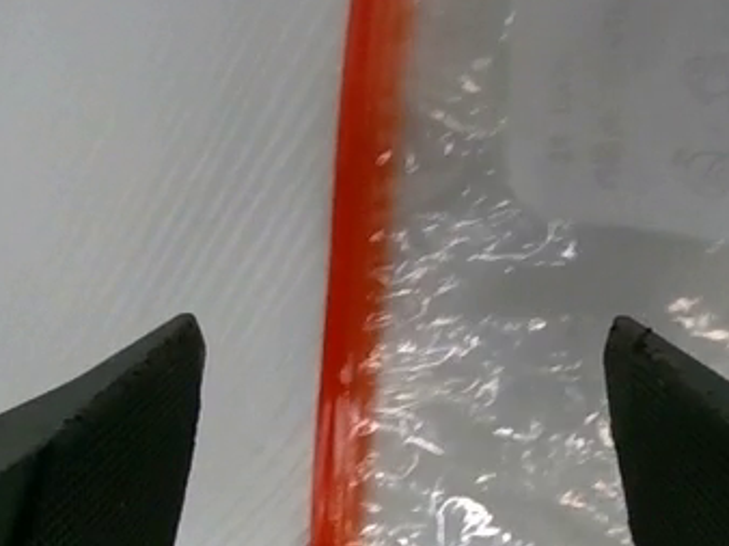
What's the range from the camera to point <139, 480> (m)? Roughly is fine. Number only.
0.11
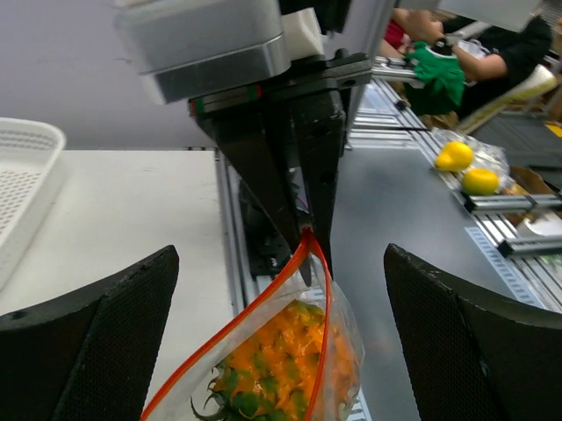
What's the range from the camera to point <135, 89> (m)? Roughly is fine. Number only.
0.69
